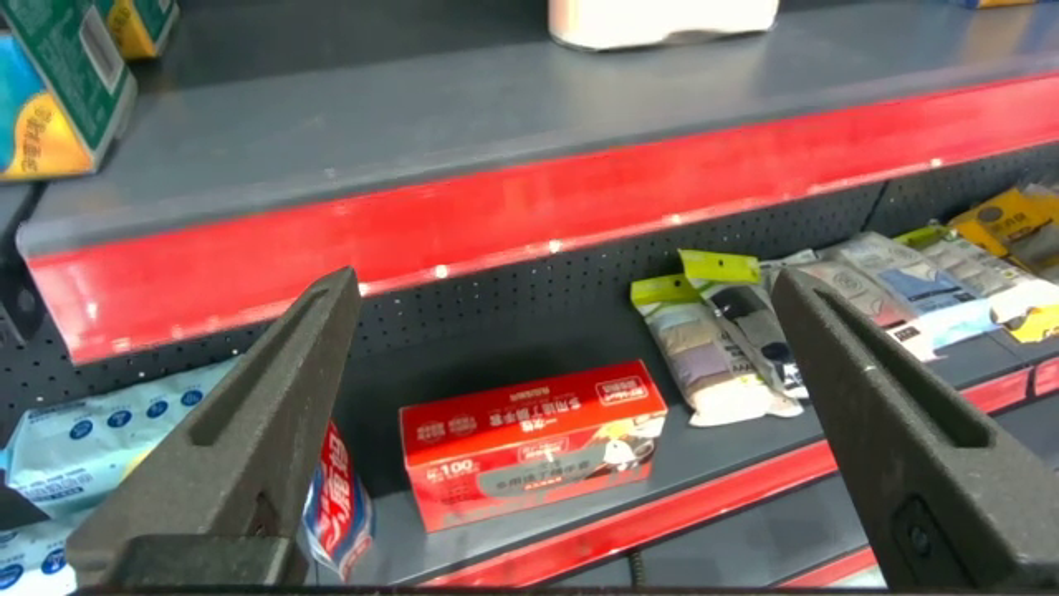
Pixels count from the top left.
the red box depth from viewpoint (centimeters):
48
